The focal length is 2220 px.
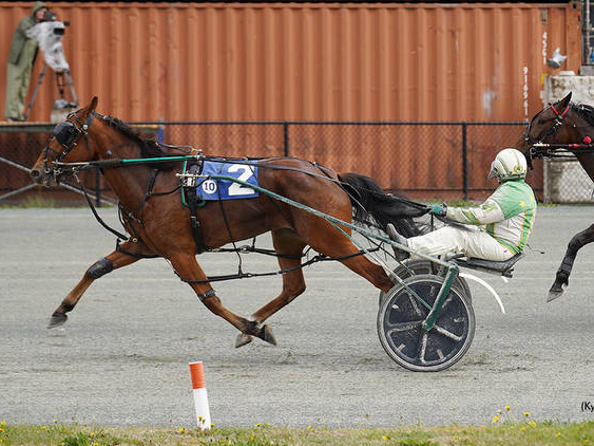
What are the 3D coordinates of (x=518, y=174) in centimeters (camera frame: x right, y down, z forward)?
(151, -33, 1513)

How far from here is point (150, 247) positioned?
16231 mm

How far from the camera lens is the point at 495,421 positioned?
38.9 ft

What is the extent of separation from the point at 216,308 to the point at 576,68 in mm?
27479

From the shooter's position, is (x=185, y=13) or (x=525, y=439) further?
(x=185, y=13)

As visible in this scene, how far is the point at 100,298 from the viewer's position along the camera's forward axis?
2240cm

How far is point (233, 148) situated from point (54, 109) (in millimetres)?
3406

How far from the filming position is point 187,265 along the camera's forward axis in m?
15.7

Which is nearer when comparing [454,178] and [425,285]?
[425,285]

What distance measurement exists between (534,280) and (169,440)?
13.8 meters

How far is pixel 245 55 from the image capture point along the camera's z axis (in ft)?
138

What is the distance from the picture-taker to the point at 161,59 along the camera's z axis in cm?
4205

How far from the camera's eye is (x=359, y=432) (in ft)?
37.4

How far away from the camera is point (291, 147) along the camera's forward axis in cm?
4103

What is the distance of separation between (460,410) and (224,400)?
155 centimetres

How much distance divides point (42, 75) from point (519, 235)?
27013mm

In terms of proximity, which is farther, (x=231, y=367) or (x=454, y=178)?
(x=454, y=178)

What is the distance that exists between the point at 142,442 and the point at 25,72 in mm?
30836

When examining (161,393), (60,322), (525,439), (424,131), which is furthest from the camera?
(424,131)

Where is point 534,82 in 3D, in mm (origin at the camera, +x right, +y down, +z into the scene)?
(4502, -2651, 42141)

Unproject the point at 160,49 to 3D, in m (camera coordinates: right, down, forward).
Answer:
(-2.58, -3.29, 42.05)

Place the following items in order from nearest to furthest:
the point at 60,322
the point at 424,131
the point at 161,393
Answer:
the point at 161,393, the point at 60,322, the point at 424,131

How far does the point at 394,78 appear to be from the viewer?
4213 cm
